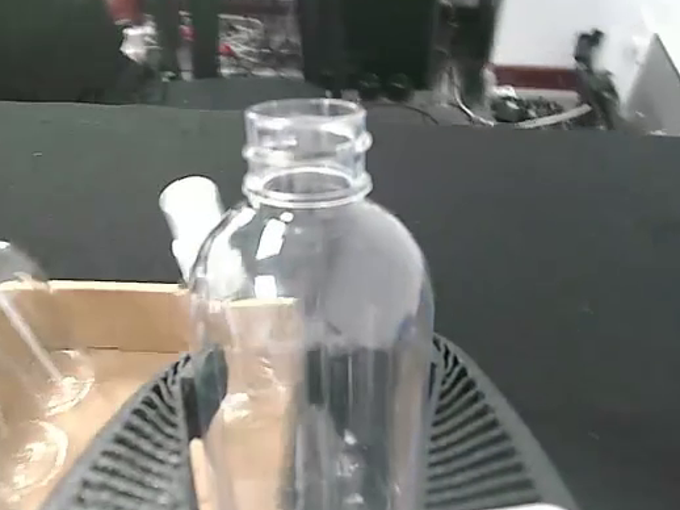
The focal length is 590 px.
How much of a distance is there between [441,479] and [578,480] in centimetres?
19.0

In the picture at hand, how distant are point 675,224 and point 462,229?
0.420 ft

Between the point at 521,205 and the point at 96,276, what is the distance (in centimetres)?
26.3

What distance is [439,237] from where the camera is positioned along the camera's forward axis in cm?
36.2

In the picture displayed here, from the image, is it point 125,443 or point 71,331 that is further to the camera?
point 71,331

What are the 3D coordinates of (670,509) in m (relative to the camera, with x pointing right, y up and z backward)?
(0.144, -0.110, -0.260)

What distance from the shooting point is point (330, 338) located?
0.124m

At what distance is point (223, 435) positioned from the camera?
134 mm

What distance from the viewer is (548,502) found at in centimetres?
10.1

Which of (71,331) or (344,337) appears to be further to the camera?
(71,331)

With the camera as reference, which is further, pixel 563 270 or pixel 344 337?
pixel 563 270

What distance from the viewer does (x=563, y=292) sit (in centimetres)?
33.4

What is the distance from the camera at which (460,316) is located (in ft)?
1.068

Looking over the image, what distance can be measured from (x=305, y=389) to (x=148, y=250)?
0.851 feet

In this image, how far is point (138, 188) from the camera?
15.58 inches

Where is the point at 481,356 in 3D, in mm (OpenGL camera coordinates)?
(73, -53, -309)

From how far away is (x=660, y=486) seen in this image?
10.48 inches

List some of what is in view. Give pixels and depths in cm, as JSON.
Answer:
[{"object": "box wall", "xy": [97, 316], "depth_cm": 29.8}]
